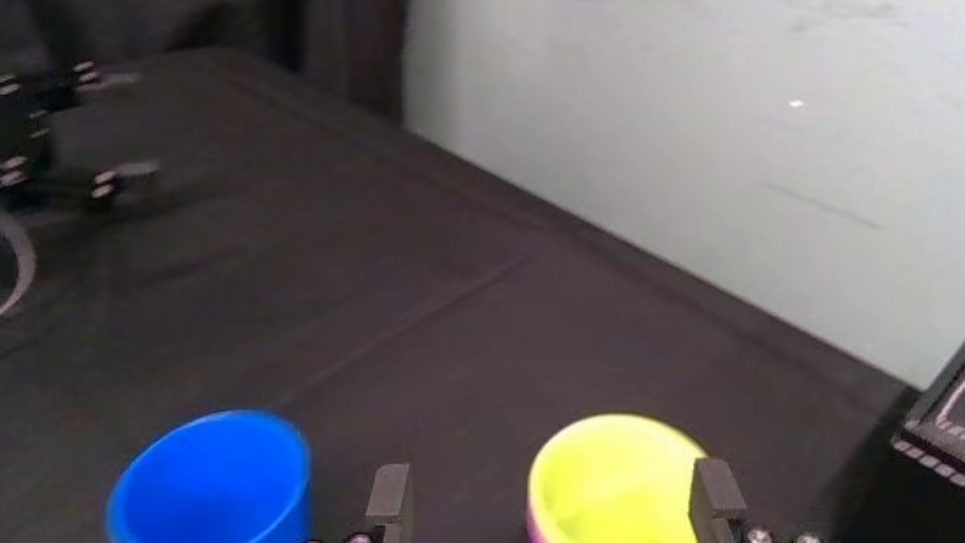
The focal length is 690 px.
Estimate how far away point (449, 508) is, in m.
0.329
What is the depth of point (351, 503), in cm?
32.9
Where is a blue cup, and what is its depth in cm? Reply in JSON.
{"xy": [212, 526], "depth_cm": 28.1}
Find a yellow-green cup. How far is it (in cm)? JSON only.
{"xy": [615, 507], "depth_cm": 27.6}
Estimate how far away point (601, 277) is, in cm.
48.3
